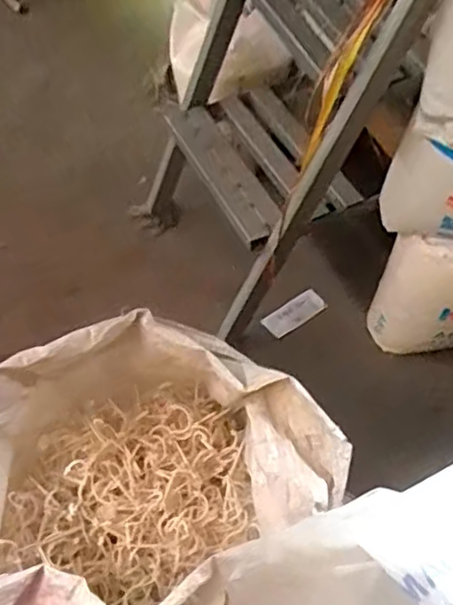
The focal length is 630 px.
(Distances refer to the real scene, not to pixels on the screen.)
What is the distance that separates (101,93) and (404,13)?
1297 millimetres

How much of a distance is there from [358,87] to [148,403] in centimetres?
73.8

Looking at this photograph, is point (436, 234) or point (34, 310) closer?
point (436, 234)

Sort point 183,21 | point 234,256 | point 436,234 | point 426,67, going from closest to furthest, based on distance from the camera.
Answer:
point 426,67 → point 436,234 → point 183,21 → point 234,256

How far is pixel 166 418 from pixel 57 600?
1.458ft

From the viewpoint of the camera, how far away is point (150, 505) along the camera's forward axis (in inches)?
47.52

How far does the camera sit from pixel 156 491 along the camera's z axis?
3.986ft

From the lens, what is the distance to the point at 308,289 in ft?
5.989

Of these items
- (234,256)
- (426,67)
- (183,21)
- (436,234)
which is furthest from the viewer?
(234,256)

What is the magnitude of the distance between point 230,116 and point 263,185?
0.243 meters

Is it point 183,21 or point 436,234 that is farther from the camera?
point 183,21

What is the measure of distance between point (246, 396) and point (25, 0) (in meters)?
1.420

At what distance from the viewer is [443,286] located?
4.795 feet

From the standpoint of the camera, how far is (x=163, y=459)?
4.119 feet

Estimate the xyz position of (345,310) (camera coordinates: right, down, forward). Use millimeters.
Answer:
(335, 36, 1796)

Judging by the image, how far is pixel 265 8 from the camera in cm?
144.8

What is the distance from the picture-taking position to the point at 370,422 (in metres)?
1.808

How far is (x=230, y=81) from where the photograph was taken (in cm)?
159.8

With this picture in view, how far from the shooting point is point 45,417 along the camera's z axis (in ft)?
4.444

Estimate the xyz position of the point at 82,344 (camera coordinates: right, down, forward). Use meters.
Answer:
(-0.260, 0.086, 1.160)

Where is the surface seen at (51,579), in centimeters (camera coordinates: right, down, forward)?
(-29.5, 46.4, 98.4)

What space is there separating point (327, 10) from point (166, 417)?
899 mm
